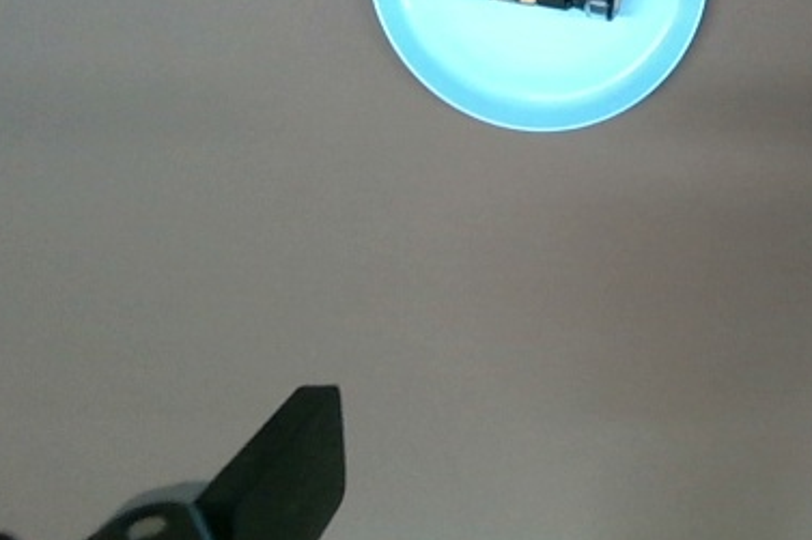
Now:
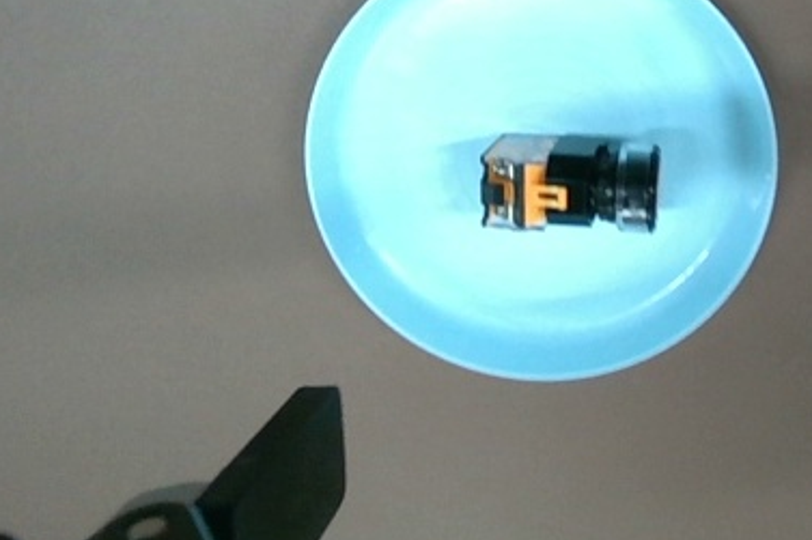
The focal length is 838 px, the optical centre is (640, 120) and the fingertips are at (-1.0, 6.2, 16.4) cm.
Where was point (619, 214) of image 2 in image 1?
[588, 3]
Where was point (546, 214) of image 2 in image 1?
out of view
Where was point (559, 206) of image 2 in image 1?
out of view
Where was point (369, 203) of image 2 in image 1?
out of view
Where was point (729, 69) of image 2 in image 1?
out of view
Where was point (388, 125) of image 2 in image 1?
out of view
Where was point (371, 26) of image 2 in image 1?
out of view
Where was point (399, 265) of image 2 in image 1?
[423, 31]
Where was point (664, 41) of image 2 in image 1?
out of view
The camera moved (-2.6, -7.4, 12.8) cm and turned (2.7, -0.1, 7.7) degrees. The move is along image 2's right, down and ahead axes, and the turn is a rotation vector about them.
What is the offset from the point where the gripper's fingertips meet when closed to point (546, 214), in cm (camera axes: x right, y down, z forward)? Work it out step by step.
Match in image 1: out of view, so can't triangulate
Depth by eye ≈ 31.4 cm
Right of the camera = (x - centre x) · depth / focal length = (546 - 640) · 31.4 / 838 = -3.5 cm
Down from the camera = (y - centre y) · depth / focal length = (214 - 120) · 31.4 / 838 = 3.5 cm
Offset = (right, down, depth) - fingertips = (-3.5, 3.5, 31.4) - (-1.0, 6.2, 16.4) = (-2.5, -2.7, 15.0) cm
Would closing now pinch that exact spot? no
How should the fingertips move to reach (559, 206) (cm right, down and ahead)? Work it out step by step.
Match in image 1: out of view, so can't triangulate
Depth by eye ≈ 31.1 cm
Right of the camera = (x - centre x) · depth / focal length = (559 - 640) · 31.1 / 838 = -3.0 cm
Down from the camera = (y - centre y) · depth / focal length = (206 - 120) · 31.1 / 838 = 3.2 cm
Offset = (right, down, depth) - fingertips = (-3.0, 3.2, 31.1) - (-1.0, 6.2, 16.4) = (-2.0, -3.0, 14.7) cm
Would closing now pinch that exact spot? no
